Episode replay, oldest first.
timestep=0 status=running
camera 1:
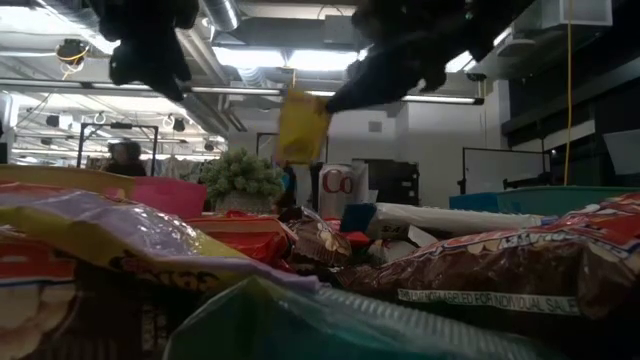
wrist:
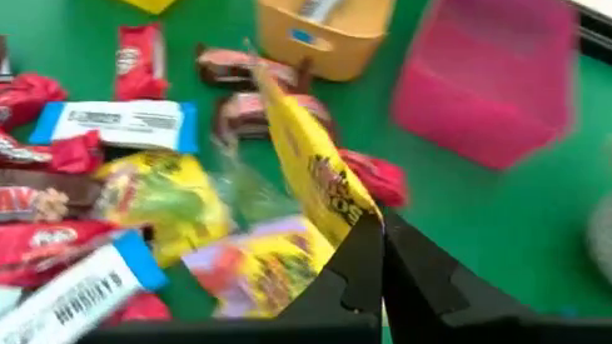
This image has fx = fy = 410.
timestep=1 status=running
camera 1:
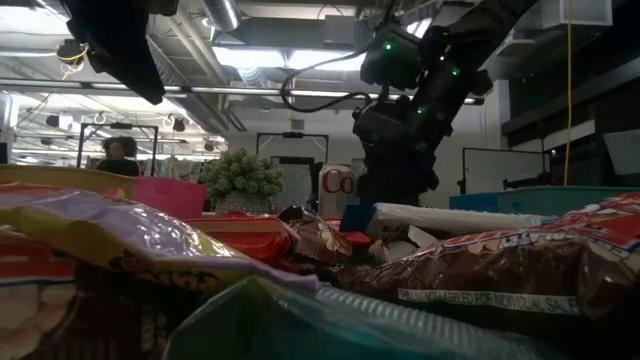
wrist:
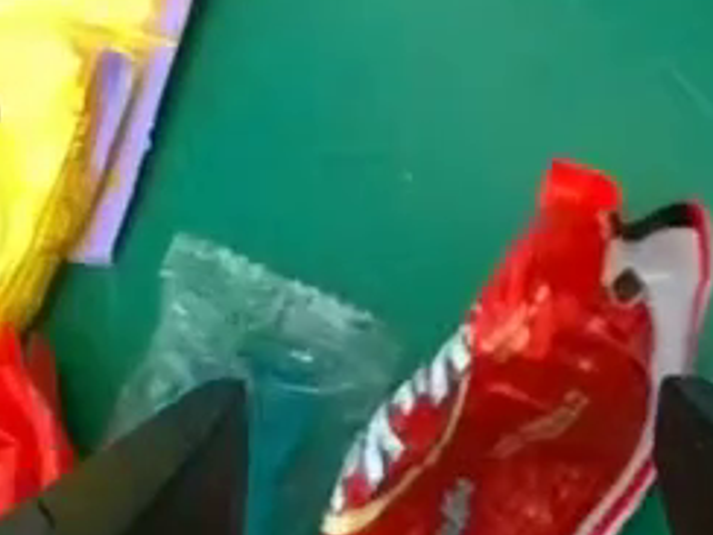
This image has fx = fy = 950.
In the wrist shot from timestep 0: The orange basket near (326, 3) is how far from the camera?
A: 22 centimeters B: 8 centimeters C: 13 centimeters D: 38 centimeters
D
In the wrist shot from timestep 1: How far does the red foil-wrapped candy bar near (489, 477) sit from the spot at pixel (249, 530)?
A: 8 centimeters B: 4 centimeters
B
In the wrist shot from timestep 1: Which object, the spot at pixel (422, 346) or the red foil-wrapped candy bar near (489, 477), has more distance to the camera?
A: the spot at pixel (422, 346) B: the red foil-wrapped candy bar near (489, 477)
A
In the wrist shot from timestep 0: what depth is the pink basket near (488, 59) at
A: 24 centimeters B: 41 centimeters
B
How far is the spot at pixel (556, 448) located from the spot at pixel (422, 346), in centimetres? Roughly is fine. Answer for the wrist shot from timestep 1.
3 centimeters
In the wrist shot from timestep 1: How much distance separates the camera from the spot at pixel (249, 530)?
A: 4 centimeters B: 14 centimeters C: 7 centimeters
B
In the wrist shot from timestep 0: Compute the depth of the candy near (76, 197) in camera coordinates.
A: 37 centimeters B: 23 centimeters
B
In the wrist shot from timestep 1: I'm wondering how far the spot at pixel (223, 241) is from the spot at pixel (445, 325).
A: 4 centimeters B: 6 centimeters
A
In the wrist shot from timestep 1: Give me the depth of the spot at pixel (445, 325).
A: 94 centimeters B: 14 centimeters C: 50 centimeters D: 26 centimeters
B
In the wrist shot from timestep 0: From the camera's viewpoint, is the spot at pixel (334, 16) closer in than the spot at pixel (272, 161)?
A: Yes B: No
B
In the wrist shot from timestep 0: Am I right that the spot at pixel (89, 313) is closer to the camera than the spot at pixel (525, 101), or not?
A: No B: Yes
B
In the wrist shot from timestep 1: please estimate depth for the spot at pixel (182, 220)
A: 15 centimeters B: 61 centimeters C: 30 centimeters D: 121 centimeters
A
